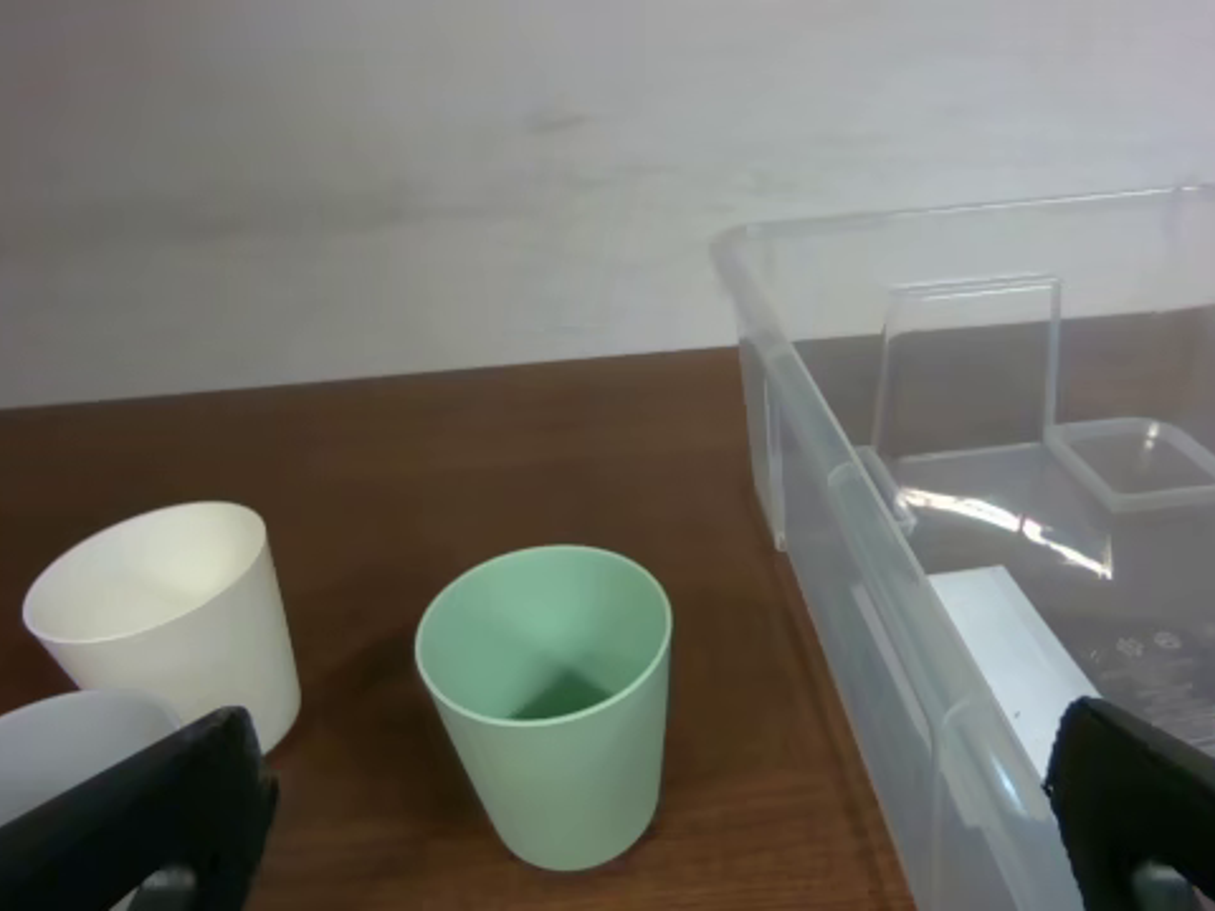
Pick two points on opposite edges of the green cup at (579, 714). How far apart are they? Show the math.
True span: about 10.1 cm
Edge pixels: (507, 556), (637, 839)
Span in pixels = sqrt((637 - 507)^2 + (839 - 556)^2) = 311 px
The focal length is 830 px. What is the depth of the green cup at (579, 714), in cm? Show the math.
Depth = focal length * true span / span in pixels = 830 * 10.1 / 311 = 27.0 cm
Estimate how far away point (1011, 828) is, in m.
0.12
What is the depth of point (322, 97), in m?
0.53
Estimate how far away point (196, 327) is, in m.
0.60
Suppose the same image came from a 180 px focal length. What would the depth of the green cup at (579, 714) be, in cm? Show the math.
Depth = focal length * true span / span in pixels = 180 * 10.1 / 311 = 5.8 cm
